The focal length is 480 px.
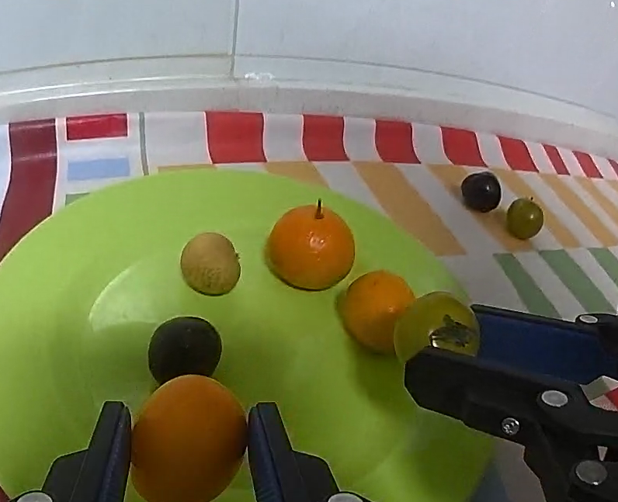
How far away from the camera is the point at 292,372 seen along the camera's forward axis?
0.189 metres

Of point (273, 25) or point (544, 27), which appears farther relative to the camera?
point (544, 27)

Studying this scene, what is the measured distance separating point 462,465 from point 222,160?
9.62 inches

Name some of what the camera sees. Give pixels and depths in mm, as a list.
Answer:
- dark fruit (185, 349): 161 mm
- green plate (39, 327): 166 mm
- pale round fruit (210, 264): 200 mm
- stemmed tangerine (311, 246): 211 mm

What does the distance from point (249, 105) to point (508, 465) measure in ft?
0.918

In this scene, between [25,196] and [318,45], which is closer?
[25,196]

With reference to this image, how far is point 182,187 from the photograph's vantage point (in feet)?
0.829

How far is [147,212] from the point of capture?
235mm

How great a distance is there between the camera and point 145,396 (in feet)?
0.535

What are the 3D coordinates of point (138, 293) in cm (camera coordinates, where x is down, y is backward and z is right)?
(1.9, -20.1, -7.5)

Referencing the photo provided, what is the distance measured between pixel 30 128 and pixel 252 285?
0.190 meters

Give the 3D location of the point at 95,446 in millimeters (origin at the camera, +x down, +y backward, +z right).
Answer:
(40, -84, -42)

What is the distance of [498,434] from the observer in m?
0.112

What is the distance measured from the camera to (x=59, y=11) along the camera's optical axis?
25.0 centimetres

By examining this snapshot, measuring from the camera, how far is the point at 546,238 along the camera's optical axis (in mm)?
337

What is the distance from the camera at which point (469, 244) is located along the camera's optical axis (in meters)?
0.302

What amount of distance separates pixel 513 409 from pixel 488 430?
0.033 feet

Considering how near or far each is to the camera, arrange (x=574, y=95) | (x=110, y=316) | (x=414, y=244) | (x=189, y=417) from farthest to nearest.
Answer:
1. (x=574, y=95)
2. (x=414, y=244)
3. (x=110, y=316)
4. (x=189, y=417)
